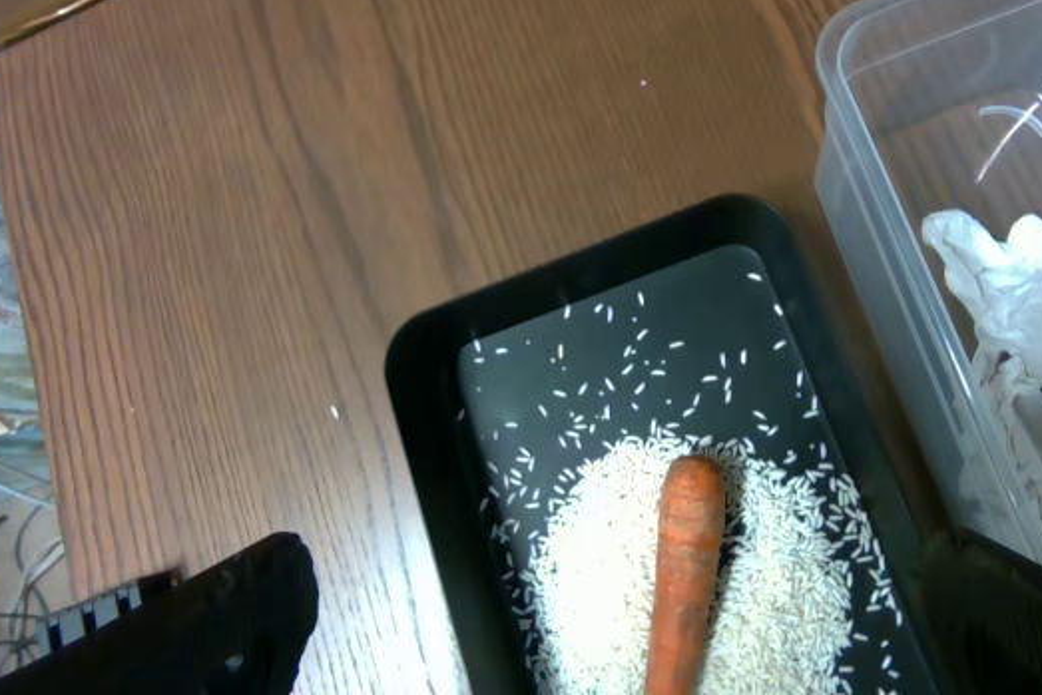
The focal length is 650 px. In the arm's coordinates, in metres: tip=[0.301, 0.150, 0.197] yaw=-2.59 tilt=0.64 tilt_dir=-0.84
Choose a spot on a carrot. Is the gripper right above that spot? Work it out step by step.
Carrot: at (686, 546)
Where the gripper would land: (664, 491)
Gap right in the image: about 0.010 m
Gap up in the image: about -0.022 m
Image right, in the arm's axes = (cos(yaw), sin(yaw)) = (cos(-2.59), sin(-2.59)) = (-0.852, -0.524)
Image up, in the arm's axes = (-sin(yaw), cos(yaw)) = (0.524, -0.852)
Move = gap right * image right + gap up * image up = 0.010 * (-0.852, -0.524) + (-0.022) * (0.524, -0.852) = (-0.020, 0.014) m
Target = tip + move = (0.301, 0.150) + (-0.020, 0.014) = (0.281, 0.164) m
Length of the move = sqrt((-0.020)^2 + 0.014^2) = 0.024 m
Lined up (within 0.02 m)? 0.024 >= 0.02, so no
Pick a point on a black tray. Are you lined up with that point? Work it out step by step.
Black tray: at (419, 379)
Where the gripper would land: (664, 491)
Gap right in the image: about -0.114 m
Gap up in the image: about 0.048 m
Image right, in the arm's axes = (cos(yaw), sin(yaw)) = (cos(-2.59), sin(-2.59)) = (-0.852, -0.524)
Image up, in the arm's axes = (-sin(yaw), cos(yaw)) = (0.524, -0.852)
Move = gap right * image right + gap up * image up = -0.114 * (-0.852, -0.524) + 0.048 * (0.524, -0.852) = (0.122, 0.019) m
Target = tip + move = (0.301, 0.150) + (0.122, 0.019) = (0.423, 0.169) m
Length of the move = sqrt(0.122^2 + 0.019^2) = 0.123 m
Lined up (within 0.02 m)? 0.123 >= 0.02, so no
